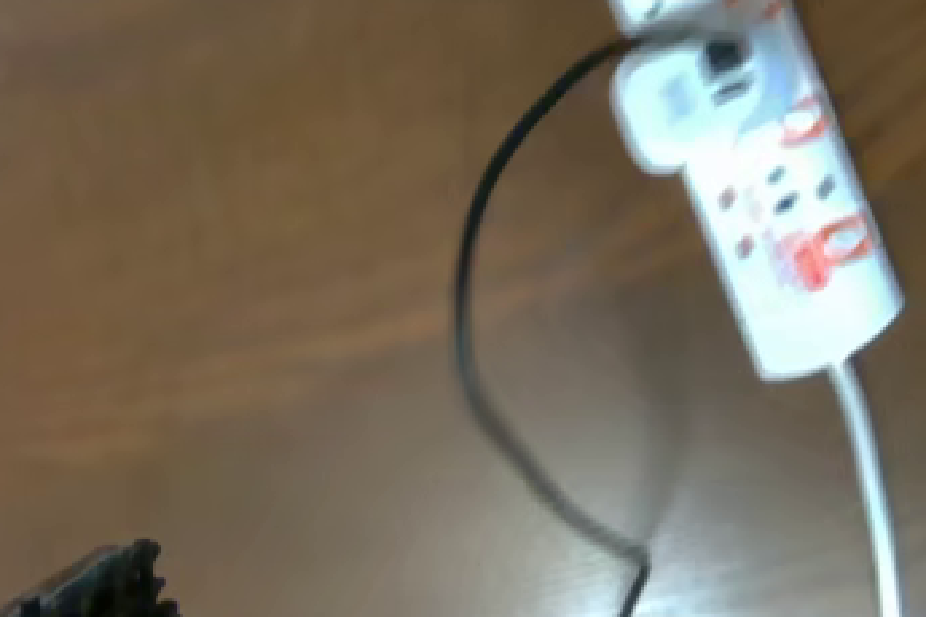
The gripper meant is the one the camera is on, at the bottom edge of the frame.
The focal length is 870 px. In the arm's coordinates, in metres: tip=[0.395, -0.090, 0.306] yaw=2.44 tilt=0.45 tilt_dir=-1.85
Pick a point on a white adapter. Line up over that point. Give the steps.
White adapter: pixel (723, 114)
Where the gripper would land: (692, 332)
Offset right in the image ≈ 0.014 m
Offset up in the image ≈ 0.092 m
Image right, in the arm's axes = (cos(yaw), sin(yaw)) = (cos(2.44), sin(2.44)) = (-0.764, 0.645)
Image up, in the arm's axes = (-sin(yaw), cos(yaw)) = (-0.645, -0.764)
Move = offset right × image right + offset up × image up = 0.014 × (-0.764, 0.645) + 0.092 × (-0.645, -0.764) = (-0.070, -0.061) m
Target = tip + move = (0.395, -0.090) + (-0.070, -0.061) = (0.325, -0.151) m
Distance to move = √((-0.070)² + (-0.061)²) = 0.093 m
Lined up before moving (within 0.02 m)? 0.093 ≥ 0.02, so no
